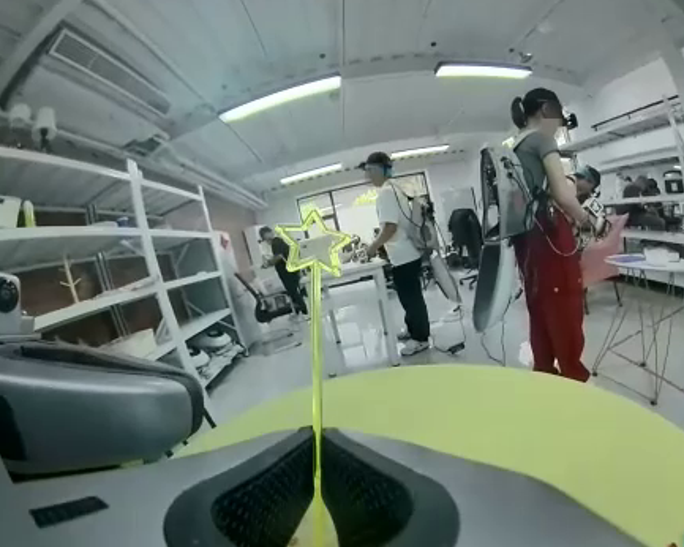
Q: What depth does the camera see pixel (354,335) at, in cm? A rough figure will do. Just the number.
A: 275
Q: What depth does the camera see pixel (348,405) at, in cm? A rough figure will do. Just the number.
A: 30
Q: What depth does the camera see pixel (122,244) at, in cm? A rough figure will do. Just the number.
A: 148
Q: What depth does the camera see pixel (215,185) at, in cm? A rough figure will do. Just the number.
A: 372
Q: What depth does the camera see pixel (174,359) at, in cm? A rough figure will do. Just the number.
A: 164
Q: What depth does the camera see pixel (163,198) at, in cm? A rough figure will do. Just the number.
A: 198
